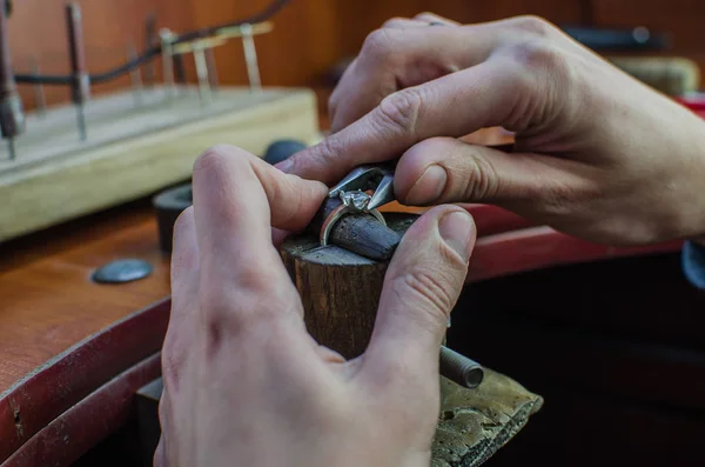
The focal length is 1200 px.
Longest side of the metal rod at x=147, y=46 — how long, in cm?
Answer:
4
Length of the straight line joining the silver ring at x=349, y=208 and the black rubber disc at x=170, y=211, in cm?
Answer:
13
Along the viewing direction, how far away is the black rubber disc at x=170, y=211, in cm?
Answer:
51
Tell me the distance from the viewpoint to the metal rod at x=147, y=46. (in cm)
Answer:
75
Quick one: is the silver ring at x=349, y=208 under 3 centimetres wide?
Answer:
yes
